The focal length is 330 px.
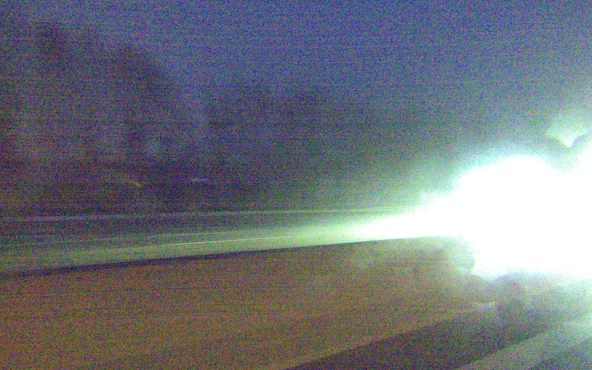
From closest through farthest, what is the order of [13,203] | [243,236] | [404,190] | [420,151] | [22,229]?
1. [243,236]
2. [22,229]
3. [13,203]
4. [404,190]
5. [420,151]

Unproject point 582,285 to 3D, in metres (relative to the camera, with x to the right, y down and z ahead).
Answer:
(4.57, 1.53, 5.06)

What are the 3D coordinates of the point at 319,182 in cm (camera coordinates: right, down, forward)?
(320, -37, 4321)

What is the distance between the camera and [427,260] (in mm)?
3918

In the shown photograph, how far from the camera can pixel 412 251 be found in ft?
12.5

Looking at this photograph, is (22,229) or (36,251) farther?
(22,229)

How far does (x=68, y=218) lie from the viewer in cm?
2406

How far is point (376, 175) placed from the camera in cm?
5066

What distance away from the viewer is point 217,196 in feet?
109

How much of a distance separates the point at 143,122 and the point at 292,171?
726 inches

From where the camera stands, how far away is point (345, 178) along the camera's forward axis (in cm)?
4651

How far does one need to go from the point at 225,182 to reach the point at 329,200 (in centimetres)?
1259

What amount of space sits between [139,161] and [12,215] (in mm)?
13588

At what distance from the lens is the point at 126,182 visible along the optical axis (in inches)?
1243

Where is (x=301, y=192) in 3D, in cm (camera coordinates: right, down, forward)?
(78, 82, 3955)

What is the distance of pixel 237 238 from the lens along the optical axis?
14.3 meters

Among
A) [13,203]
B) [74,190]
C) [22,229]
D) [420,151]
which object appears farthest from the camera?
[420,151]

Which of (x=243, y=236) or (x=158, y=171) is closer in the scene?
(x=243, y=236)

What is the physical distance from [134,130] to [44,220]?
1549 cm

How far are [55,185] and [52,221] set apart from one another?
5868 millimetres

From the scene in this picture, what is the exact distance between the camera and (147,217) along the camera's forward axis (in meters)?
26.9

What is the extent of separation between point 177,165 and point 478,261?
36.0 m

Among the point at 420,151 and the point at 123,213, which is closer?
the point at 123,213
